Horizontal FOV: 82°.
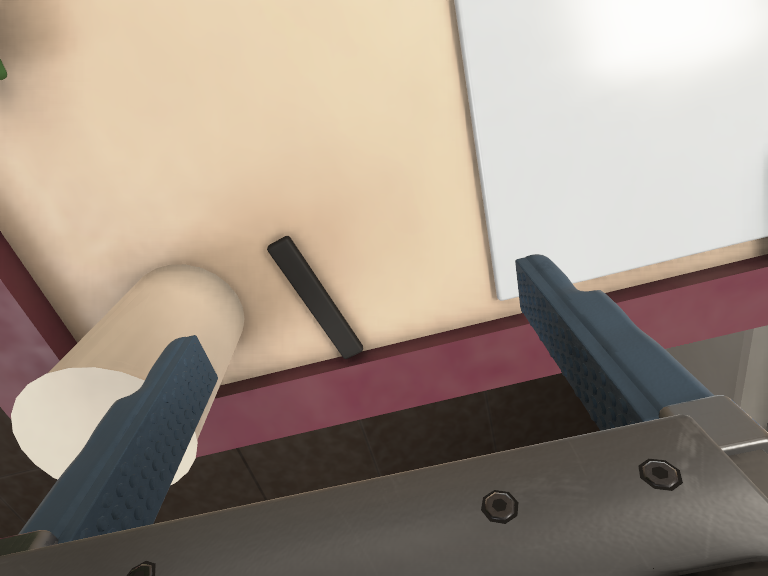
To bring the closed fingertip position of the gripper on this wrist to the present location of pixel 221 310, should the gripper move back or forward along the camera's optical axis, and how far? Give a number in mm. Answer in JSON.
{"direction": "forward", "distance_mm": 172}

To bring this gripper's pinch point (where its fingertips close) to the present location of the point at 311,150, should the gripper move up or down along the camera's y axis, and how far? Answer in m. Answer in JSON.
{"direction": "up", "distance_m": 0.109}

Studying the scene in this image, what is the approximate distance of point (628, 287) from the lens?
1.242ft

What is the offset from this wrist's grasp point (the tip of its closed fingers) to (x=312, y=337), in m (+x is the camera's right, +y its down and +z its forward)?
(-0.053, 0.031, 0.228)

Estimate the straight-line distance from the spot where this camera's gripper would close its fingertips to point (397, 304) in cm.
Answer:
21.9

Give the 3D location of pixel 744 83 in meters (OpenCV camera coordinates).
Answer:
(0.246, -0.140, 0.301)

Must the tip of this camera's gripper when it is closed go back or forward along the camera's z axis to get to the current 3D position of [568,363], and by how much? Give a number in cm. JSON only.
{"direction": "back", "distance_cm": 4.1}

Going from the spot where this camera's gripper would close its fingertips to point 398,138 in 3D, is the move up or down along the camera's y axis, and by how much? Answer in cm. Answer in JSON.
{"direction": "up", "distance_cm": 11.7}

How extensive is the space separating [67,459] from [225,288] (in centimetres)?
14.8

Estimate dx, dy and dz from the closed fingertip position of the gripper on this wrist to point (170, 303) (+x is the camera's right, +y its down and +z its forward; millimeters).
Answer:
(-133, -1, 140)

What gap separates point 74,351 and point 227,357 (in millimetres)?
95

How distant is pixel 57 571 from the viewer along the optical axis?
0.213ft

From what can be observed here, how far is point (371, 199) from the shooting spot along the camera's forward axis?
33.0 cm

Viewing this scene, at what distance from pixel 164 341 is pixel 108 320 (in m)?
0.043

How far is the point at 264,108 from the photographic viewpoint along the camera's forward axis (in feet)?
0.976

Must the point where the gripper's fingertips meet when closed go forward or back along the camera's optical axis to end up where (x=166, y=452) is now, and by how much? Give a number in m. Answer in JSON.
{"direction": "back", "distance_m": 0.033}

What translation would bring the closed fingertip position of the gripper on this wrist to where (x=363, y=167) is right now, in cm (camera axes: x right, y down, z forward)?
(-0.6, -9.9, 16.5)

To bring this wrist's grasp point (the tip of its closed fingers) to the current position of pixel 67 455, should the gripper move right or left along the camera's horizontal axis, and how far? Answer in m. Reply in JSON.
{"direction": "left", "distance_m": 0.169}

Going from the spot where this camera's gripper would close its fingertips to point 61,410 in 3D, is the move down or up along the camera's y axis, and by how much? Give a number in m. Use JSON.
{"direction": "down", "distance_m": 0.053}

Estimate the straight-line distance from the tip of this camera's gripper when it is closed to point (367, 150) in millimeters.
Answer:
194
